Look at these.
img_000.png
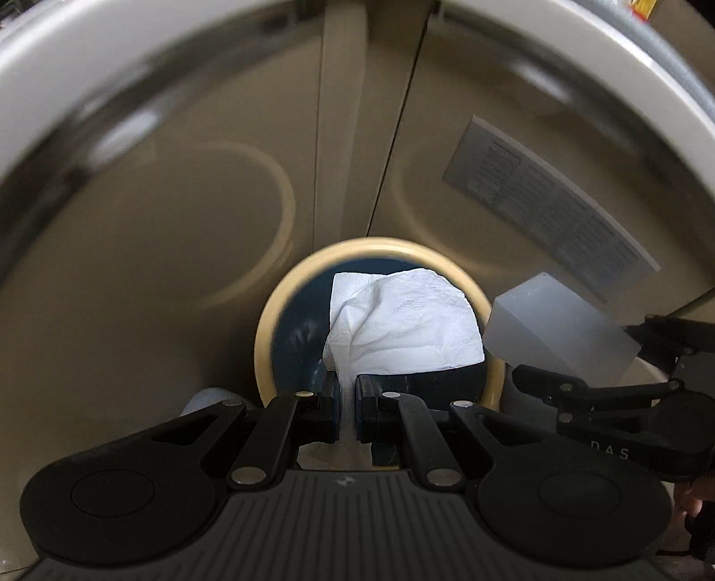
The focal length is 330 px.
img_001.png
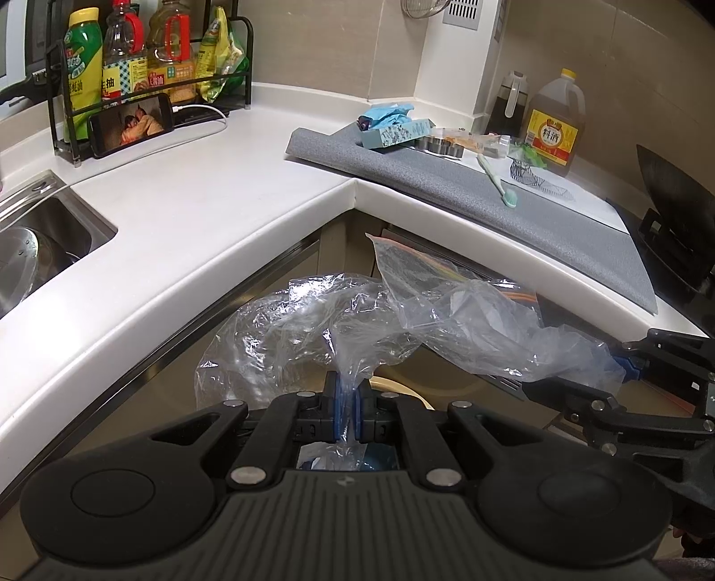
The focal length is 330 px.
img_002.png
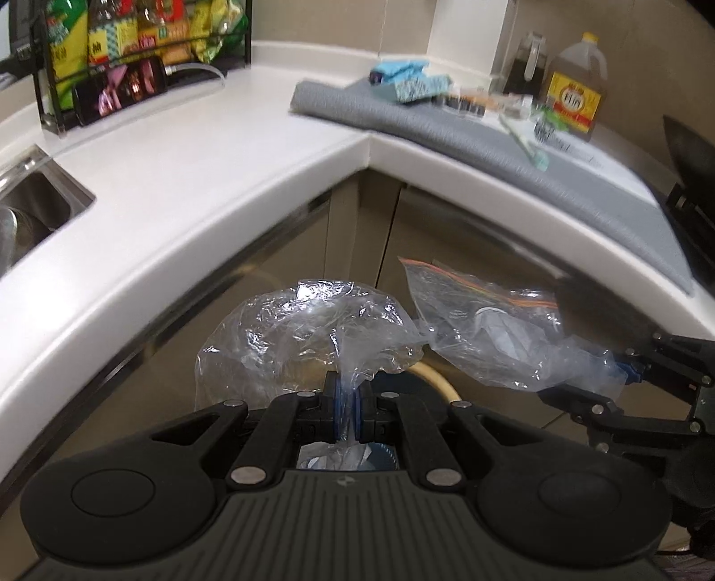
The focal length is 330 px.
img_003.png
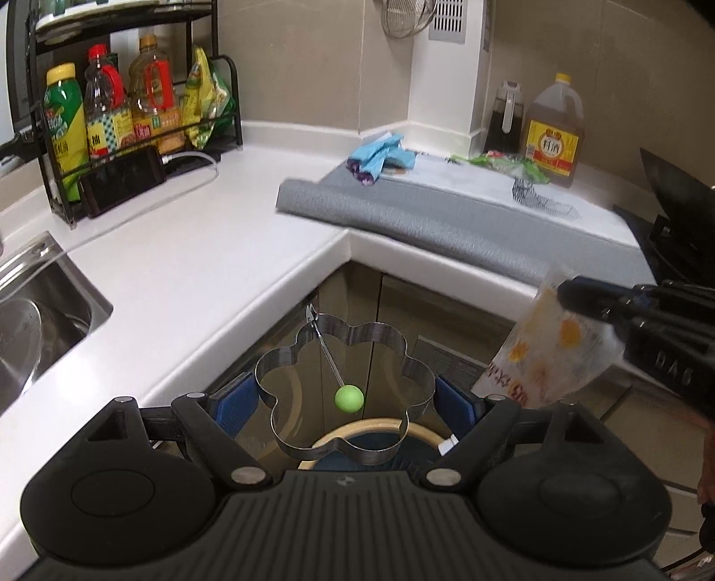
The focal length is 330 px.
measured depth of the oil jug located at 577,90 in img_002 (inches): 19.3
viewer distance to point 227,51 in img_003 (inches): 23.2
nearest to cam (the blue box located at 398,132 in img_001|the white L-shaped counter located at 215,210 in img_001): white L-shaped counter
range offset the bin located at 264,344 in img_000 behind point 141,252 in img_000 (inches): 6.7
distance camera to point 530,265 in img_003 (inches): 12.4
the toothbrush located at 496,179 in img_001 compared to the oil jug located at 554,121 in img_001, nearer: toothbrush
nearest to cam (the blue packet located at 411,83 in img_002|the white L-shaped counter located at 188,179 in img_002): white L-shaped counter
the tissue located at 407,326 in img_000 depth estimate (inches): 6.1
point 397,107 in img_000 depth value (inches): 12.7
